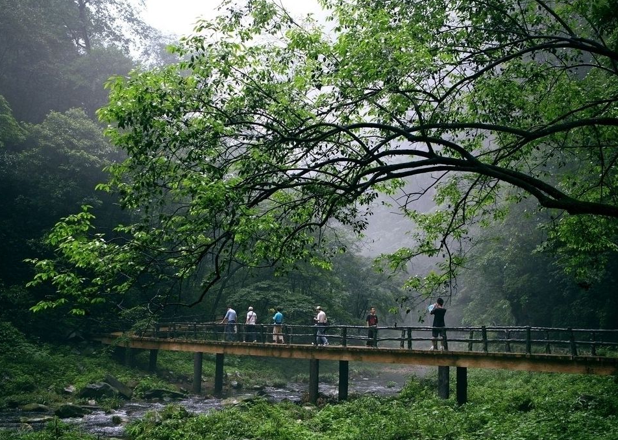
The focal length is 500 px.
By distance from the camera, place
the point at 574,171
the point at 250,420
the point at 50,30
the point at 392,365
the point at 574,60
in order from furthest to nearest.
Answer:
the point at 392,365
the point at 50,30
the point at 574,171
the point at 250,420
the point at 574,60

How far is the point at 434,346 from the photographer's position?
712 inches

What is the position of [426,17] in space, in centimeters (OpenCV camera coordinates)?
(198, -341, 840)

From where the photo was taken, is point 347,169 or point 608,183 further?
point 608,183

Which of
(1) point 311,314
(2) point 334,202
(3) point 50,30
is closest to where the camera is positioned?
(2) point 334,202

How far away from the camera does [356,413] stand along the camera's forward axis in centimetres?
1433

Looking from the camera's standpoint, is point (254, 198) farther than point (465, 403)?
No

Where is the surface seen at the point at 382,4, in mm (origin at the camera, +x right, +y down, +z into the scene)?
(1287, -3770, 8731)

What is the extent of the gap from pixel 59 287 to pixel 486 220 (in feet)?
29.8

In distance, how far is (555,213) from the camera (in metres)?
25.4

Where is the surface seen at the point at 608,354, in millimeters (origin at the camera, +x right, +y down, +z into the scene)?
(13253, 5929, 21907)

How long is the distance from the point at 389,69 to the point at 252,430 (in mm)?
9113

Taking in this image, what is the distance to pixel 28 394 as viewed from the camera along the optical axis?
19498mm

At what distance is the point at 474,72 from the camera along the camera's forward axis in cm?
946

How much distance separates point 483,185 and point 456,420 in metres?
6.02

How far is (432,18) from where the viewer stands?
328 inches

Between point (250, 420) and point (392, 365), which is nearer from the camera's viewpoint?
point (250, 420)

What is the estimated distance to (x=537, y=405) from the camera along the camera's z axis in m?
14.1

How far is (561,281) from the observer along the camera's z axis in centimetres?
2927

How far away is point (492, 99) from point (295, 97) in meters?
3.74

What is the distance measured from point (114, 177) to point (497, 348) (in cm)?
3382

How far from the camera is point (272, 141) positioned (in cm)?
757

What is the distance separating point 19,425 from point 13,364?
28.6ft
